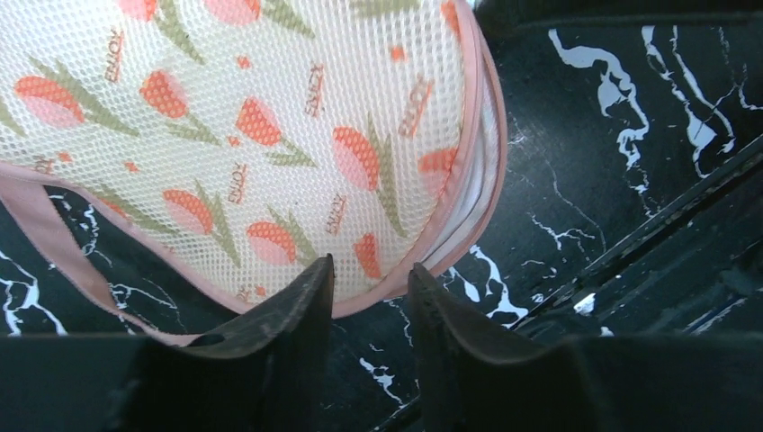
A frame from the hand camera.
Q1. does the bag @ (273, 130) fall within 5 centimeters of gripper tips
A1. no

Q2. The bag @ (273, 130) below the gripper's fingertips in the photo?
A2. no

